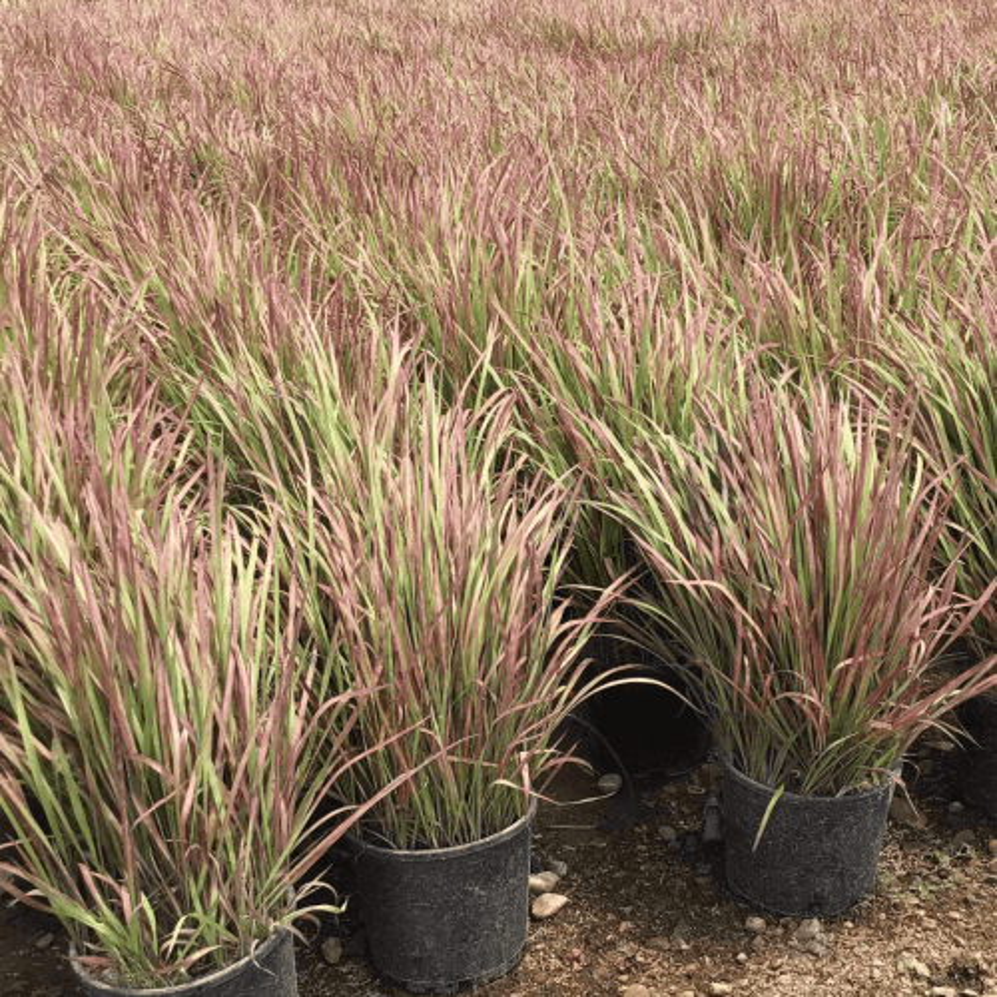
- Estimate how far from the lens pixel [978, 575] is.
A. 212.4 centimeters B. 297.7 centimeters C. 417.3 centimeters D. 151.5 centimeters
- B.
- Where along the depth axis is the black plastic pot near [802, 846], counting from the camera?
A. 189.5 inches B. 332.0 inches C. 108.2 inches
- C.
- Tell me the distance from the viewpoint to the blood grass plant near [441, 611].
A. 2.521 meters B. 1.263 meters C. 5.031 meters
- A.
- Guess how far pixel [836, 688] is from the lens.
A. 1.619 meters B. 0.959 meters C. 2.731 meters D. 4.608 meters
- C.
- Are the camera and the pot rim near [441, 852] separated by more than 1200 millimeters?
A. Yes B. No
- A.
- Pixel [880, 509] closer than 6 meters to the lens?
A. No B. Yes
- B.
